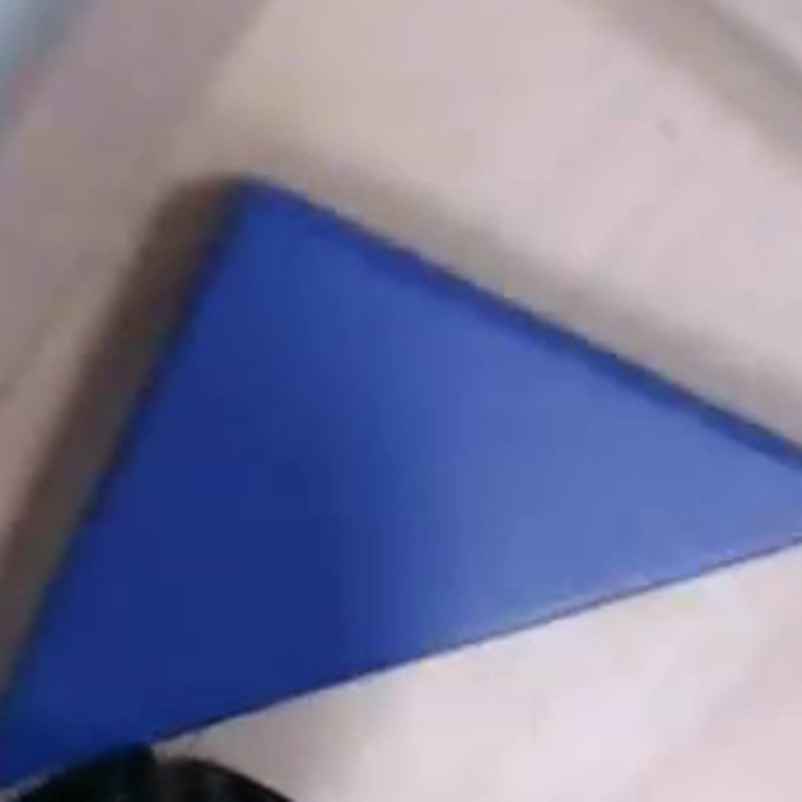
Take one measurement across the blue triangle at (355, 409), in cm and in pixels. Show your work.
Physical span ≈ 3.5 cm
Edges: (289, 192), (431, 654)
Span in the image = √((431 - 289)² + (654 - 192)²) = 483 px
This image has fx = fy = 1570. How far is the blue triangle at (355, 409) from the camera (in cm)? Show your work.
Distance from the camera = focal length × physical span / span in the image = 1570 × 3.5 / 483 = 11.4 cm
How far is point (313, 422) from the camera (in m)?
0.112
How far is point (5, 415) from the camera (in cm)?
11.6
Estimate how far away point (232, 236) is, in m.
0.107
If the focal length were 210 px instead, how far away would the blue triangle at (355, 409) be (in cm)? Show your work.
Distance from the camera = focal length × physical span / span in the image = 210 × 3.5 / 483 = 1.5 cm
